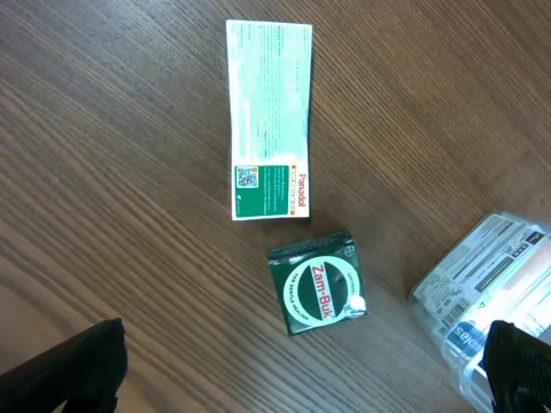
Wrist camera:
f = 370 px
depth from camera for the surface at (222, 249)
about 0.276 m

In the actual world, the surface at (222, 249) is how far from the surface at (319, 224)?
about 0.074 m

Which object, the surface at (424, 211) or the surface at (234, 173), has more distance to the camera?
the surface at (424, 211)

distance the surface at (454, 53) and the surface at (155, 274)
about 0.269 m

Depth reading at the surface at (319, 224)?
about 0.278 m

